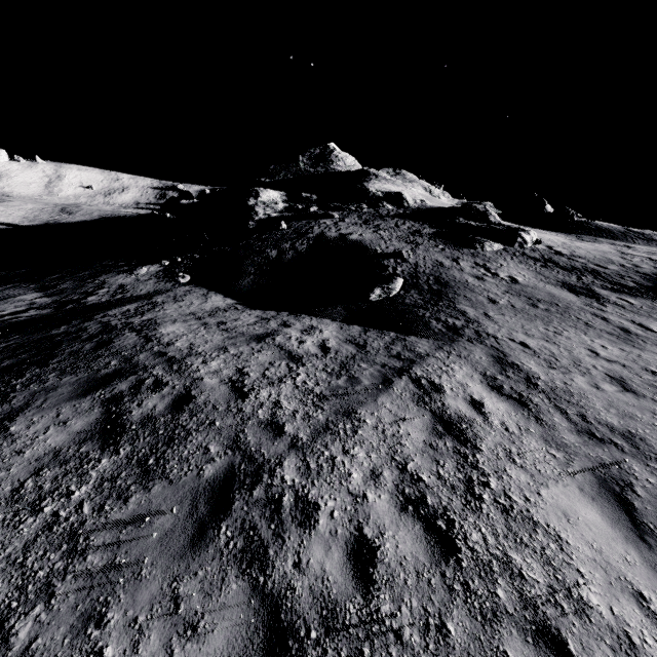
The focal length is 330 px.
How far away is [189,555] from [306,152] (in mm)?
53276

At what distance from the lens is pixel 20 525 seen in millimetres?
3934

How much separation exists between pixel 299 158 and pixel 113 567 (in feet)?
170

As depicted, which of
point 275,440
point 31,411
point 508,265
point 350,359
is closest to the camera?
point 275,440

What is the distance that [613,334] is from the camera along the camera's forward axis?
1086cm

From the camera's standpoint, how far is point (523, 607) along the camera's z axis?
3506mm

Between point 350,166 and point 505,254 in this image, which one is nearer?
point 505,254

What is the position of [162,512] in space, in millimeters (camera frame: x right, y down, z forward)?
(-2086, 2318, 4133)

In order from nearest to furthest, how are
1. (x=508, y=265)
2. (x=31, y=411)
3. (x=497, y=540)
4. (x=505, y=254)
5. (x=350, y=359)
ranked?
1. (x=497, y=540)
2. (x=31, y=411)
3. (x=350, y=359)
4. (x=508, y=265)
5. (x=505, y=254)

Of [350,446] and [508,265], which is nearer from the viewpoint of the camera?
[350,446]

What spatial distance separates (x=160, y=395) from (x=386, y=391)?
4458 mm

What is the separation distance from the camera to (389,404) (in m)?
6.38

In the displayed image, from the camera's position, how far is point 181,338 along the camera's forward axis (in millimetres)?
9242

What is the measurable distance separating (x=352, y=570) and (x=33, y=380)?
288 inches

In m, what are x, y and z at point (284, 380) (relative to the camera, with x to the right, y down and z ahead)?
(-0.95, 1.13, 7.16)

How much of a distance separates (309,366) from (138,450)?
3917 mm

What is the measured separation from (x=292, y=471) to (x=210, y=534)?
1.26 meters

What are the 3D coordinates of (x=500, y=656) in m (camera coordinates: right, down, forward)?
(1.64, 3.13, 3.13)

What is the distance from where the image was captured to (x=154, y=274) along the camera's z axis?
60.0 ft

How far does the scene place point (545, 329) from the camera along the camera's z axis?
36.2 feet

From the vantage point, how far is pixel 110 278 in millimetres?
17391

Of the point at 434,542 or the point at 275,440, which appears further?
the point at 275,440

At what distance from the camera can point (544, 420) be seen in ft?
21.4
